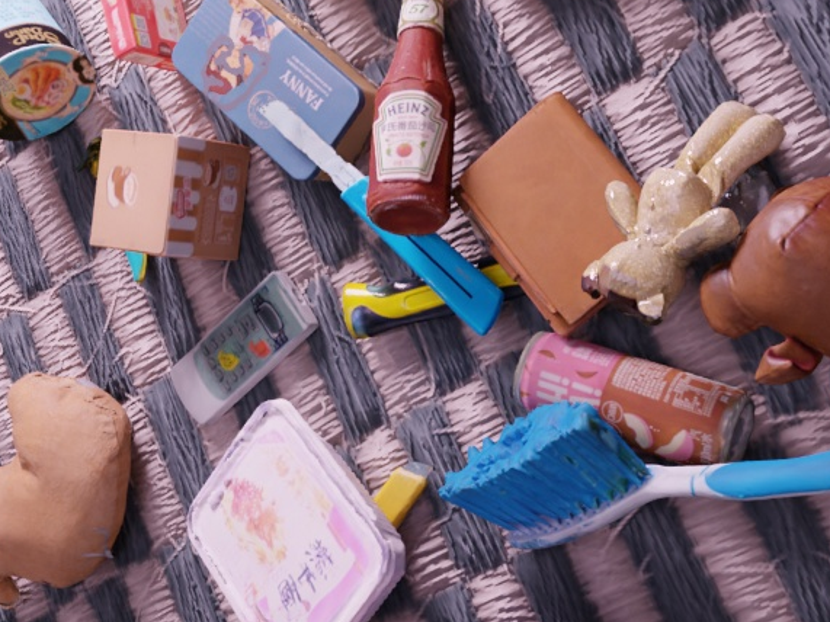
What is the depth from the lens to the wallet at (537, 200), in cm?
88.3
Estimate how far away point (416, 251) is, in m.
0.935
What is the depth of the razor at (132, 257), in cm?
111.4
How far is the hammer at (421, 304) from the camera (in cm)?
91.8
